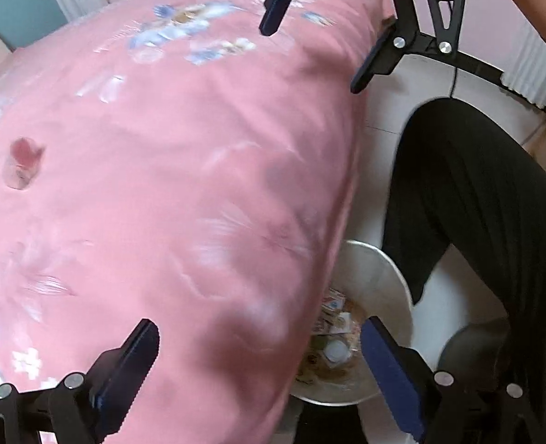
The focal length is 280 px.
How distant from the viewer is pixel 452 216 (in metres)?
0.335

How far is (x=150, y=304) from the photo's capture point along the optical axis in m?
0.159

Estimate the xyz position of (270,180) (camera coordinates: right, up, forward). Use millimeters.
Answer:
(-2, 31, 208)

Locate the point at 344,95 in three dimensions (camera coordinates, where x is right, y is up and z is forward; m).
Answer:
(0.080, 0.143, 0.286)

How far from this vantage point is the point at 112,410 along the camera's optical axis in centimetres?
6.1

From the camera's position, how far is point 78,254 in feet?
0.588

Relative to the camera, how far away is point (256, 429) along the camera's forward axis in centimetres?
16.6

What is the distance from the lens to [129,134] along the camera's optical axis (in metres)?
0.242

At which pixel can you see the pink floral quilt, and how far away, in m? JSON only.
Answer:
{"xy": [149, 199], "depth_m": 0.191}

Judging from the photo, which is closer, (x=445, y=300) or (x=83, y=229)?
(x=83, y=229)

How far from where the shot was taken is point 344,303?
617 mm

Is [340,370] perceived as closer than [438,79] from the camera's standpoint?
Yes

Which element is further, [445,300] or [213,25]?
[445,300]

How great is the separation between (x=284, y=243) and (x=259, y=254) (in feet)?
0.080

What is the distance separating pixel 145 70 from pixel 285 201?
0.862 feet

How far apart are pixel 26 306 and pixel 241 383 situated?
0.636 feet

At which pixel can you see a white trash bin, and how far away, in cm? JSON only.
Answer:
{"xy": [389, 282], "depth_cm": 43.0}

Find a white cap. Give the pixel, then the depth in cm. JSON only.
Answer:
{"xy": [335, 350], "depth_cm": 57.5}

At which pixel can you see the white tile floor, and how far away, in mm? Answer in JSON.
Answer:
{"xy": [387, 94], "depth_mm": 1001}

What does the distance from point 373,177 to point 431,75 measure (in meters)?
0.769

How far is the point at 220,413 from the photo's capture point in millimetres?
148
